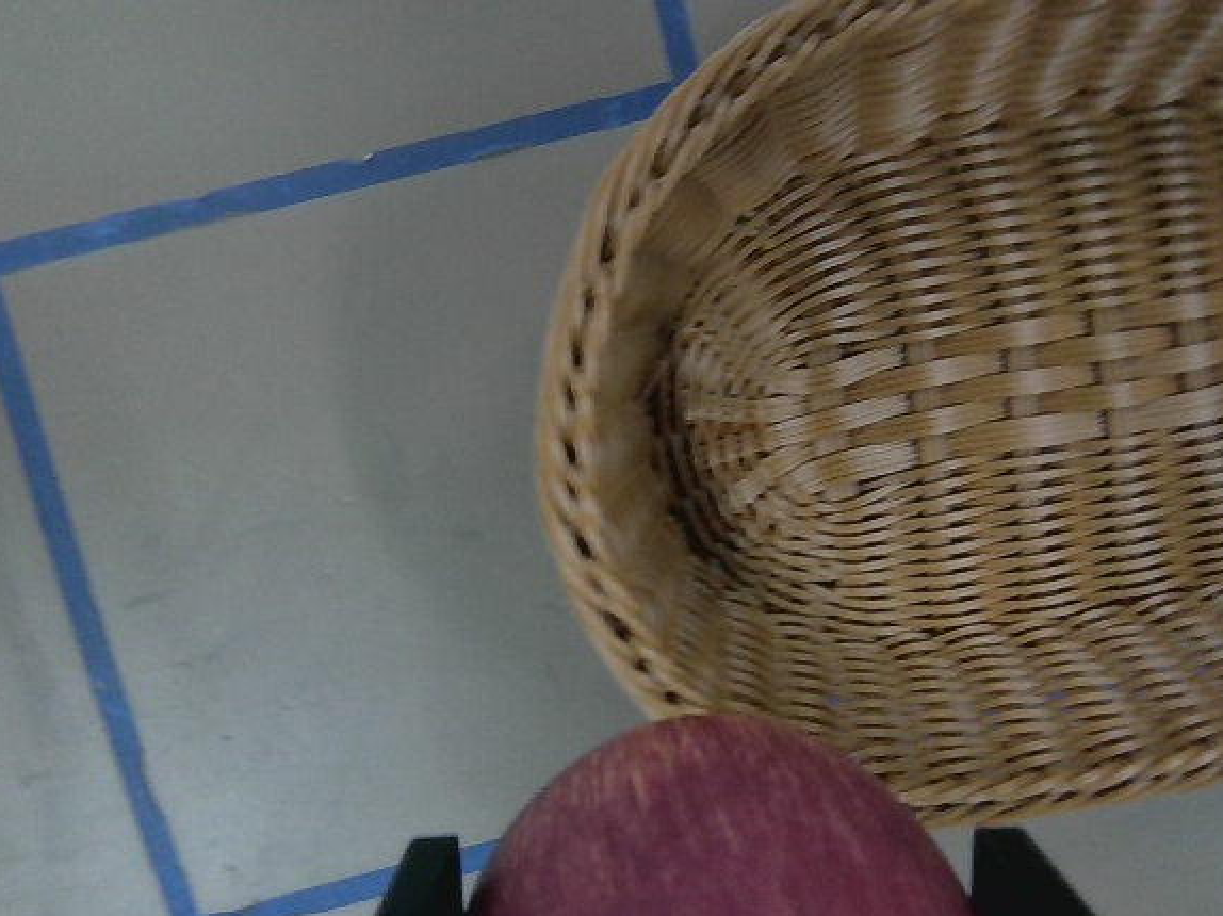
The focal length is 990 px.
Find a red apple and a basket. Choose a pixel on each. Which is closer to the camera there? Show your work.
Red apple: pixel (712, 872), depth ~ 13.9 cm
Basket: pixel (930, 382), depth ~ 32.7 cm
Depths: 13.9 < 32.7
Closer: red apple
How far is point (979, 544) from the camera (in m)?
0.33
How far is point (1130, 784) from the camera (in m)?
0.30
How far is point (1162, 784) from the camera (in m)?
0.30
